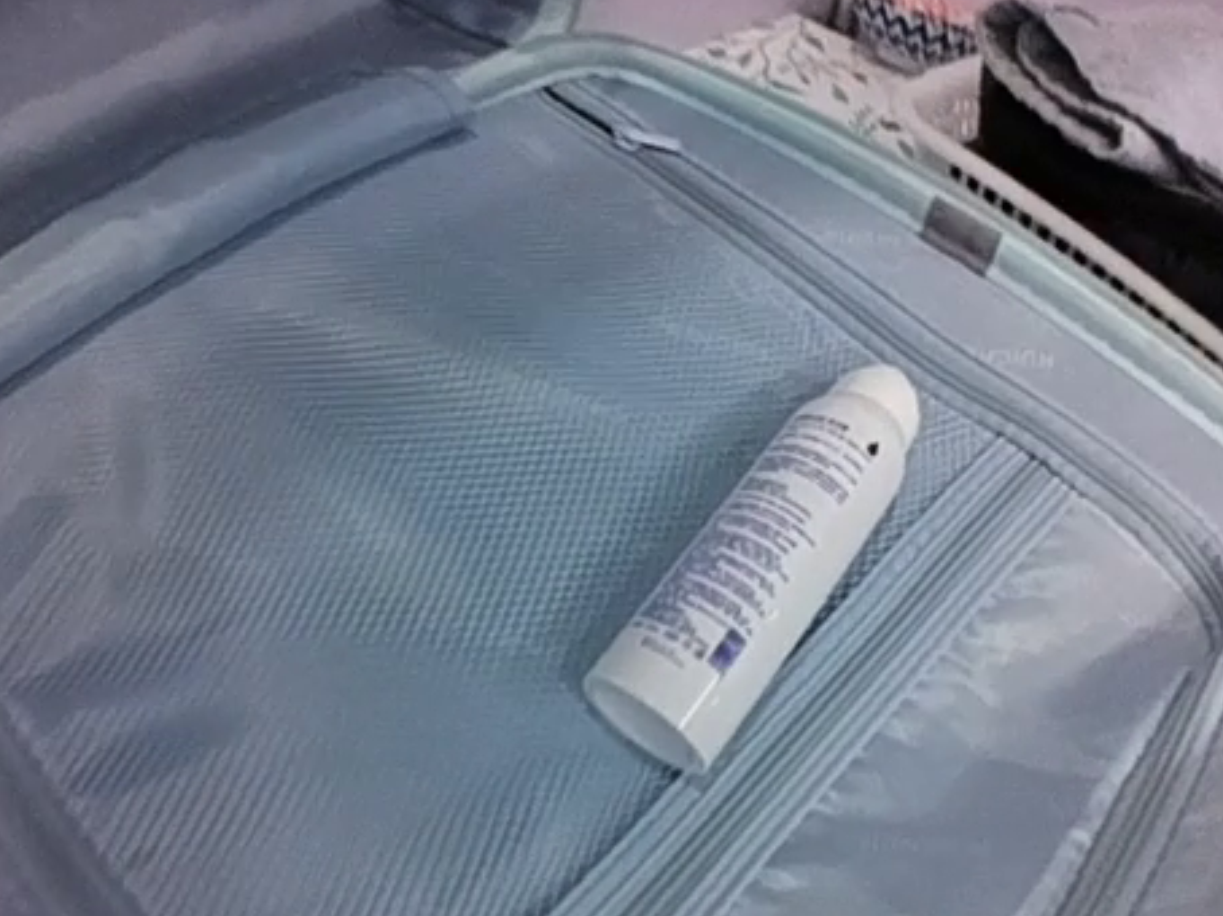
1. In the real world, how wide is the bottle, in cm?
Approx. 4.2cm
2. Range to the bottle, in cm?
Approx. 26.0cm
